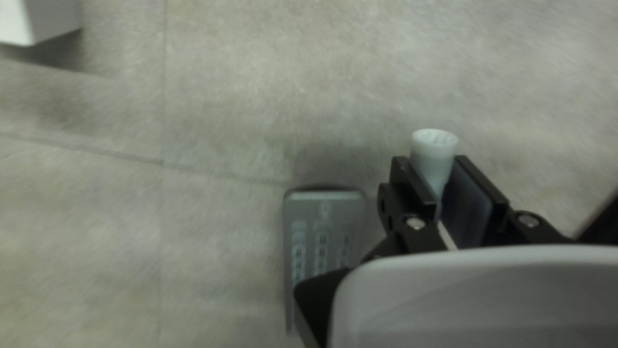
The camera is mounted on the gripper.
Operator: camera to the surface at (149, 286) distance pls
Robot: roughly 26 cm
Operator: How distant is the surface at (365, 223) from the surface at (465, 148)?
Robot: roughly 8 cm
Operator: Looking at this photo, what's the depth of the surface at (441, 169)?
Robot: roughly 15 cm
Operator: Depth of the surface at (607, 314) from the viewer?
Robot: roughly 7 cm
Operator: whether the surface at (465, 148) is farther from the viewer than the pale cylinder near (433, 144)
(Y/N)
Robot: Y
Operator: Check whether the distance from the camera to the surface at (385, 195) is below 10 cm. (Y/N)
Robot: N
